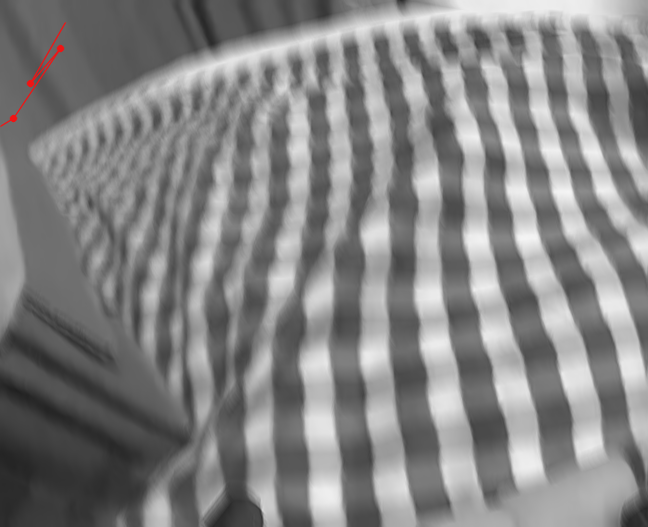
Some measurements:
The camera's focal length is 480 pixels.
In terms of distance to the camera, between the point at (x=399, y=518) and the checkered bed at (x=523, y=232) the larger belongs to the checkered bed at (x=523, y=232).
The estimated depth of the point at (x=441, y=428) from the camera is 12.1 centimetres.
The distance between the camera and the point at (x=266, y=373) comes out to 13.7 centimetres.
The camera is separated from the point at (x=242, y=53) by 38.0 centimetres.
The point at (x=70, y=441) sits 11.6 centimetres from the camera.
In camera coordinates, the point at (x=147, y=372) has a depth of 15.6 centimetres.
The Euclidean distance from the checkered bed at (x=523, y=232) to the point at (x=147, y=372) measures 13.8 centimetres.
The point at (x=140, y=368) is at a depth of 15.2 centimetres.
